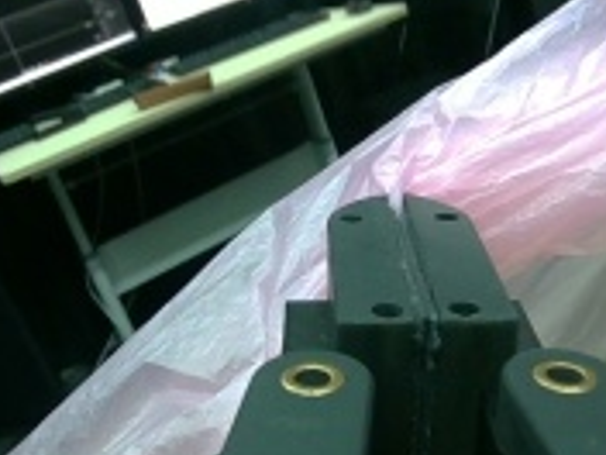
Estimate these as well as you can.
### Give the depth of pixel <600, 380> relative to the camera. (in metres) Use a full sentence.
Measured from the camera, pixel <600, 380> is 0.07 m away.

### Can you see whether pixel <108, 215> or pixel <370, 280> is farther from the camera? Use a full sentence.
Between pixel <370, 280> and pixel <108, 215>, the one that lies farther from the camera is pixel <108, 215>.

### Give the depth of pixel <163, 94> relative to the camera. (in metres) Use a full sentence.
The camera sees pixel <163, 94> at a depth of 1.63 m.

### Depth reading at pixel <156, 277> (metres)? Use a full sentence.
Along the camera's viewing axis, pixel <156, 277> is 2.30 m out.

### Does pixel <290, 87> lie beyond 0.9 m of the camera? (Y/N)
Y

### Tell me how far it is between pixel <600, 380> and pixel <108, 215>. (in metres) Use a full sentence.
Measured in 3D, the distance from pixel <600, 380> to pixel <108, 215> is 2.14 m.

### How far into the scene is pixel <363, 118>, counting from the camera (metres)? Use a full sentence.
The photo places pixel <363, 118> at a depth of 2.28 m.

